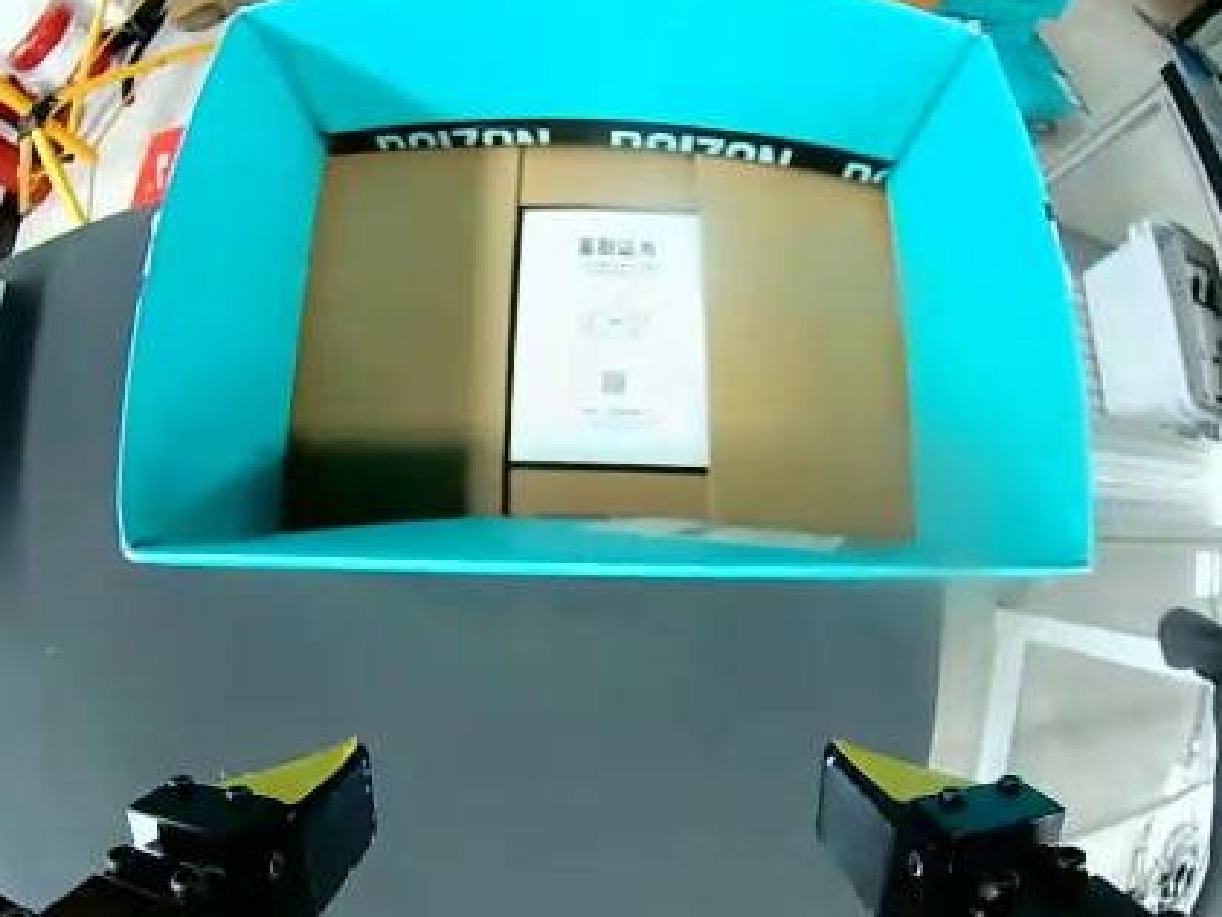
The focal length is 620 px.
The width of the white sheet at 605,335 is 11.1 cm.
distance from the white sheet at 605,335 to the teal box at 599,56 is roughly 16.8 cm
